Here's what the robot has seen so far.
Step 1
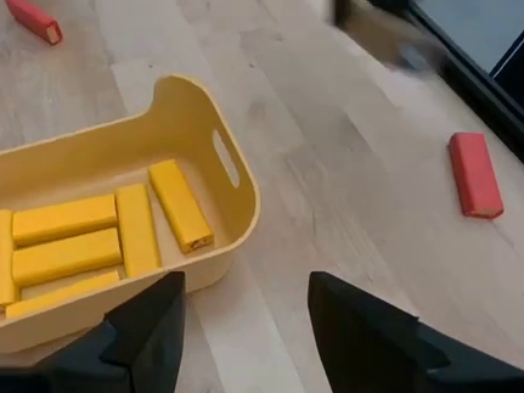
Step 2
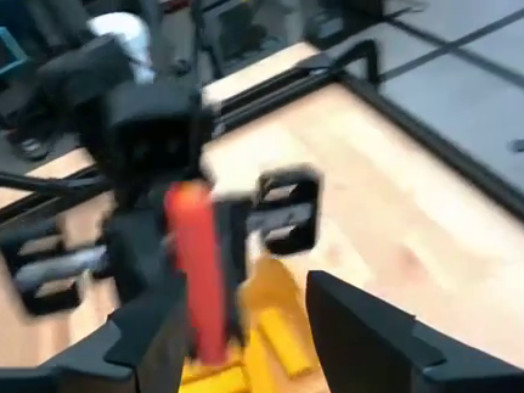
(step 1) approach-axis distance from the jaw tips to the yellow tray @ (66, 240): 6.1 in
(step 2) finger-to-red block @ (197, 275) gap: 2.0 in
